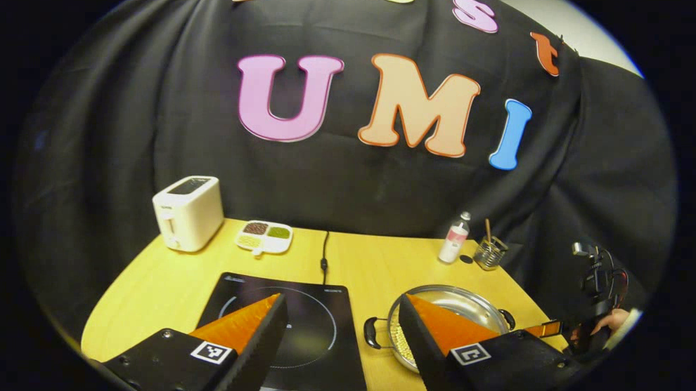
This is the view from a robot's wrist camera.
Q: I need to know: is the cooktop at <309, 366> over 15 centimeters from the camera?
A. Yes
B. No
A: A
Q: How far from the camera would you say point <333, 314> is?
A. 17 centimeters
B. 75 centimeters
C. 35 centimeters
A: C
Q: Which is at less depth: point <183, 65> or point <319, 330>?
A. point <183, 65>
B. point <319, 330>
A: B
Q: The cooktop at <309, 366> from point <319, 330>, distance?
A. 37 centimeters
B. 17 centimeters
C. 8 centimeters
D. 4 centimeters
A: C
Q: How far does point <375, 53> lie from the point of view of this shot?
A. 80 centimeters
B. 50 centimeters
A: B
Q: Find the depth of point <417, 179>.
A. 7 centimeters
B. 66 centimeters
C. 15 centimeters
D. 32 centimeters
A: B
